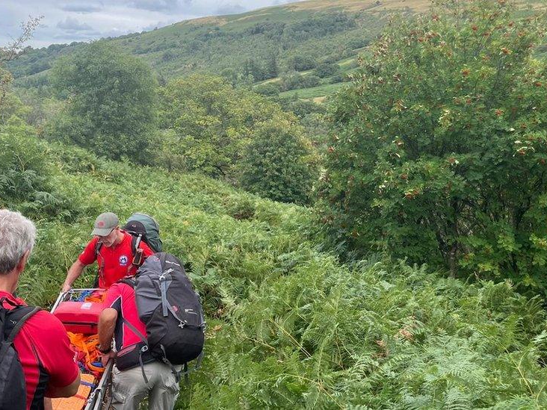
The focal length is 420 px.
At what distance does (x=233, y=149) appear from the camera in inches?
1417

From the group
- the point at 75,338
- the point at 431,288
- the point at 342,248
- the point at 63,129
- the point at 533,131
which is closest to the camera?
the point at 75,338

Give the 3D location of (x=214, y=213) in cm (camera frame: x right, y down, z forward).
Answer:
(-221, 33, 1538)

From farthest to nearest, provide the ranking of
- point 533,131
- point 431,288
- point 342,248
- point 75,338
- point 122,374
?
point 342,248 → point 533,131 → point 431,288 → point 75,338 → point 122,374

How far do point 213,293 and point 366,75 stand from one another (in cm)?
629

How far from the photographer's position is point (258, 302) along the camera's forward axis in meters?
5.55

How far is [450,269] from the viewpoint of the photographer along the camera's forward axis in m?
8.39

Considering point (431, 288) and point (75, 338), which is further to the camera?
point (431, 288)

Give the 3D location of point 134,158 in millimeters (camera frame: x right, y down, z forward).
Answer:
(-9358, -3124, 27672)

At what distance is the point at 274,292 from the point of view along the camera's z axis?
18.9ft

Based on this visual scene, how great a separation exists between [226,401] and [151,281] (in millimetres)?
1266

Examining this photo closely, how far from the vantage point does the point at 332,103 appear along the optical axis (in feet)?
34.6

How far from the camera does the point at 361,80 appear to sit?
1010 cm

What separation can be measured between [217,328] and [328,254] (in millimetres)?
3759

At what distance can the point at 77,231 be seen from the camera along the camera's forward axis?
7.72 meters

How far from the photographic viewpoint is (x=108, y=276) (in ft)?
17.0

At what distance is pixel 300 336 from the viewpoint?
194 inches

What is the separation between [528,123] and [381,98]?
2737mm

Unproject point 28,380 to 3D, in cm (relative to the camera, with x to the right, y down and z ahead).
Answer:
(-136, 98, 223)

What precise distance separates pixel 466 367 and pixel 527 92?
21.3 ft

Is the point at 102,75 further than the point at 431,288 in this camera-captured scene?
Yes

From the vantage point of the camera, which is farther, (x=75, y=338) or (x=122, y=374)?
(x=75, y=338)

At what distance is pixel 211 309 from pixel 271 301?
4.83ft
